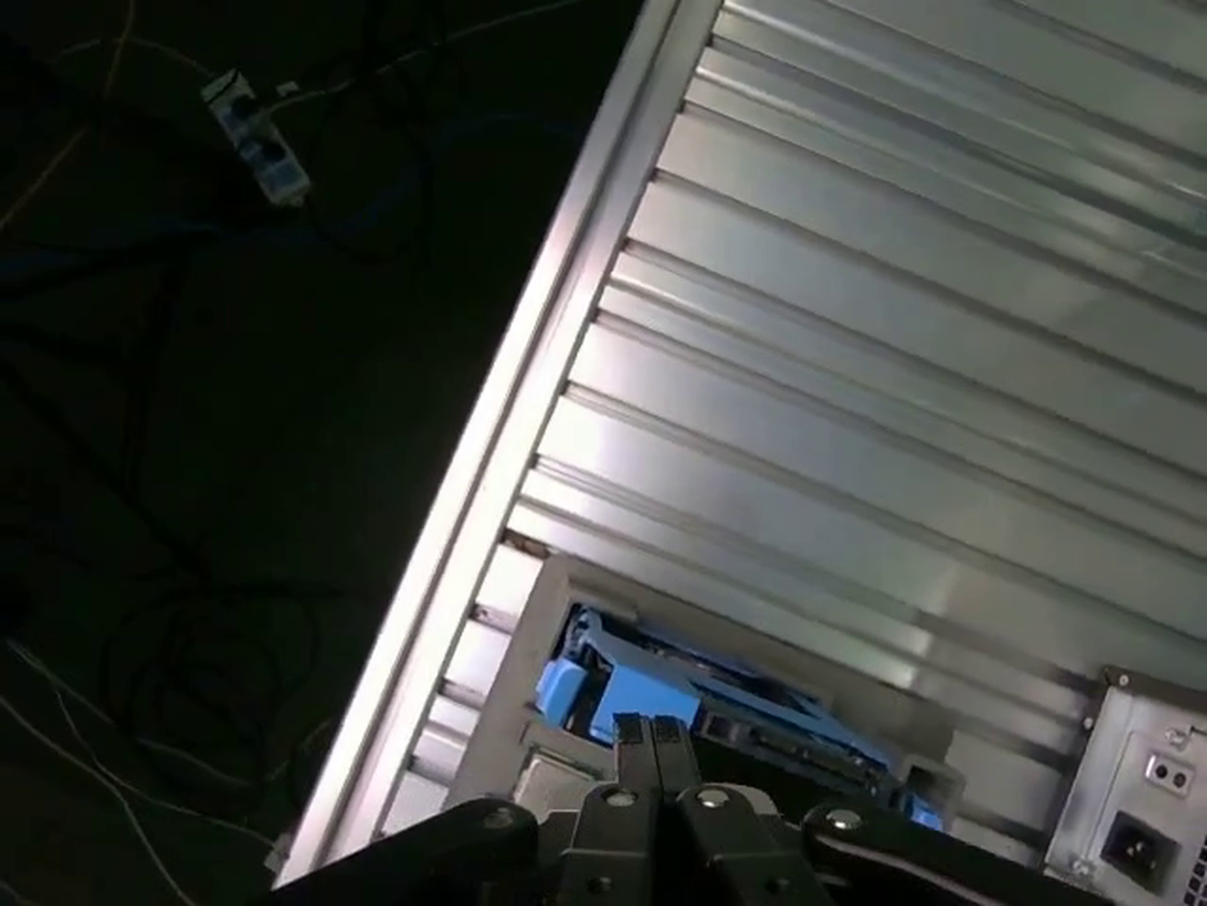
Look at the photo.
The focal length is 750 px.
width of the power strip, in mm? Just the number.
77
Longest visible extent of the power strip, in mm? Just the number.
233
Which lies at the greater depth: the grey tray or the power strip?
power strip
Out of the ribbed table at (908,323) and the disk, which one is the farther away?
ribbed table
